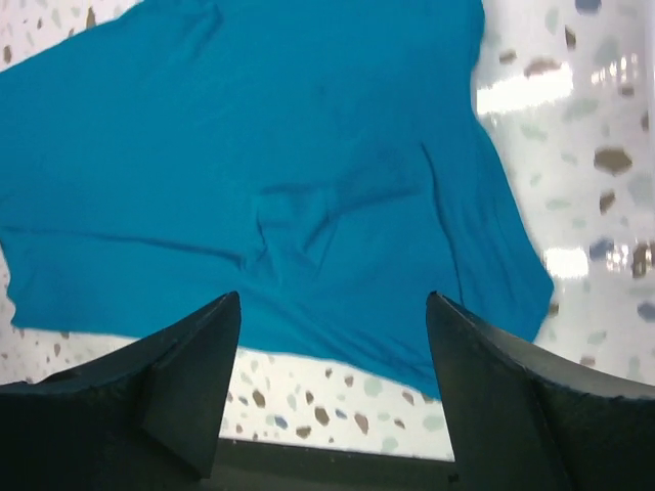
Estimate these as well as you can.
<question>What distance separates the spot at pixel (237, 416) from the camera?</question>
<answer>42.8 cm</answer>
<question>What's the distance to the spot at pixel (325, 172) from the camera position?</question>
<answer>32.3 cm</answer>
<question>As seen in the photo, which lies farther from the camera: the spot at pixel (462, 185) or the spot at pixel (91, 198)?</question>
<answer>the spot at pixel (91, 198)</answer>
<question>Give the 3D distance separating the spot at pixel (237, 416) and the spot at pixel (91, 198).</question>
<answer>28.6 cm</answer>
<question>is the spot at pixel (292, 96) closer than 40 cm to the camera</question>
<answer>yes</answer>
<question>Does the spot at pixel (378, 263) or the spot at pixel (595, 140) sit farther from the camera?</question>
<answer>the spot at pixel (378, 263)</answer>
